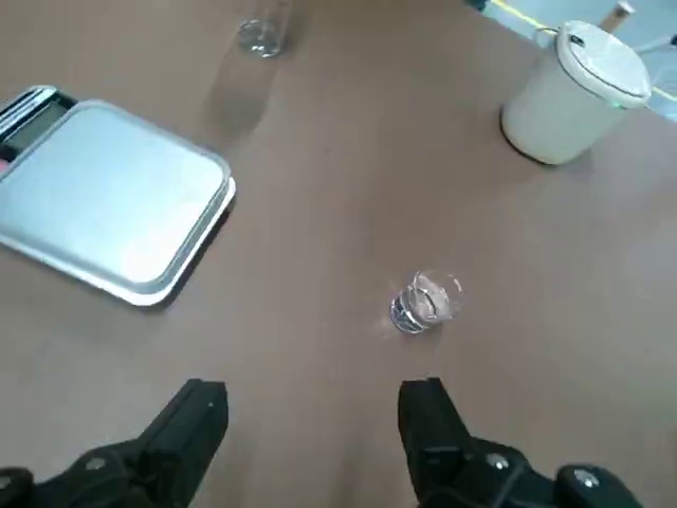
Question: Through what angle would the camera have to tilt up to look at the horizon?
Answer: 57 deg

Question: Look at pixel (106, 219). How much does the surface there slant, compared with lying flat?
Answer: 3 deg

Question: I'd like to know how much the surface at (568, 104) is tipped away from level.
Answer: 84 deg

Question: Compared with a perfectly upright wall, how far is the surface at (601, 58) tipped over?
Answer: 89 deg

